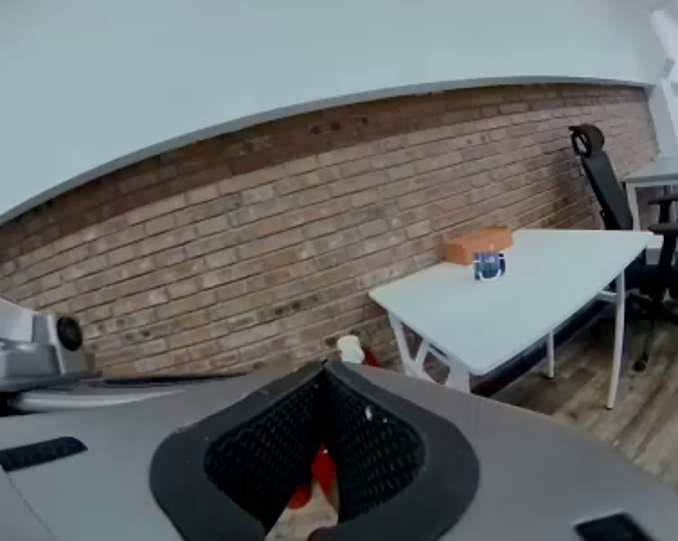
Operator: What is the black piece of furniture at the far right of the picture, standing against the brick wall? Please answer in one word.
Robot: Chair
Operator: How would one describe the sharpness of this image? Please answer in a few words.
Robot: Somewhat soft and slightly blurry.
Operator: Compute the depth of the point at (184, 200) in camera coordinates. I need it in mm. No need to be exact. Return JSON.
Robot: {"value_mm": 825}
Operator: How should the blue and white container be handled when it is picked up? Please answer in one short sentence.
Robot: It should be gripped gently around its sides and kept upright.
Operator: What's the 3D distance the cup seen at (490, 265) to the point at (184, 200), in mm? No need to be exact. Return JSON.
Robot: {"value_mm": 1001}
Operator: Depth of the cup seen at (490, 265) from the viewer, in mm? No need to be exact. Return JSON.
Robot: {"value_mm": 747}
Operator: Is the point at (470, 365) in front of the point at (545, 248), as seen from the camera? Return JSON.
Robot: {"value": true}
